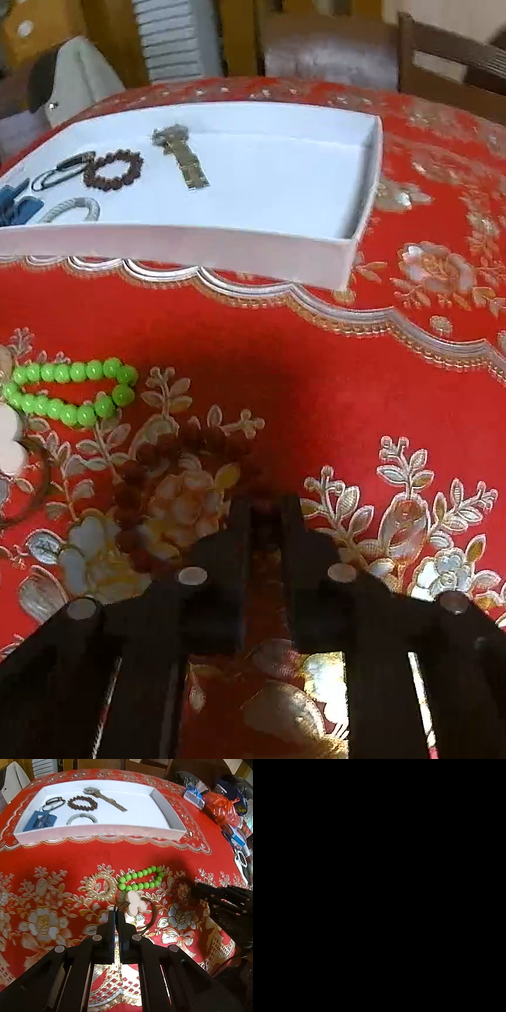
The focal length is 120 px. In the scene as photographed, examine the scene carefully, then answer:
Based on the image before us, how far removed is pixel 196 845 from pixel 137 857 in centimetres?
18.3

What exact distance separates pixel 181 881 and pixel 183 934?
95mm

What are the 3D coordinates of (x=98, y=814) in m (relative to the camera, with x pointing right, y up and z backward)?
(-0.054, 0.148, -0.212)

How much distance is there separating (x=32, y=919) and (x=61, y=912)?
0.156ft

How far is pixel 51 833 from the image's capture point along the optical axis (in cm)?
15.7

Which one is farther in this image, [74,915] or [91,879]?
[91,879]

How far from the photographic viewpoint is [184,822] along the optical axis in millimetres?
286

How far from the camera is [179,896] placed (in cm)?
19.0

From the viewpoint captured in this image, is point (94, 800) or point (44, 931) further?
point (94, 800)

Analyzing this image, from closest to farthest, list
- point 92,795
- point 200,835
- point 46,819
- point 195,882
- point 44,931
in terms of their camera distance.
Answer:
point 44,931 → point 46,819 → point 195,882 → point 92,795 → point 200,835

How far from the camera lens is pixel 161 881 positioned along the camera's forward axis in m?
0.19

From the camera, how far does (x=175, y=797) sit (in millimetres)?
361

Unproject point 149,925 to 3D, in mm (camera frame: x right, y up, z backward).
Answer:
(33, -56, -161)

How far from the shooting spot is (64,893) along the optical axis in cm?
14.9

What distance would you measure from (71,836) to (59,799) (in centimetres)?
15.5

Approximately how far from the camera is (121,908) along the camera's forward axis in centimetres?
16.0

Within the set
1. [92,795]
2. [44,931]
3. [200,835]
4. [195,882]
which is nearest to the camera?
[44,931]

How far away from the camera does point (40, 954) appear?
110mm

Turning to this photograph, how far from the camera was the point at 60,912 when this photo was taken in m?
0.14

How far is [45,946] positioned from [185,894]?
235 mm

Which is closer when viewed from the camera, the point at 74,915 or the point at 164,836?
the point at 74,915

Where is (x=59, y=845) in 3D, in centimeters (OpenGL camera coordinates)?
(-11.2, 6.8, -17.2)

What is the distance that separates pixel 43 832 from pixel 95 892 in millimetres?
135
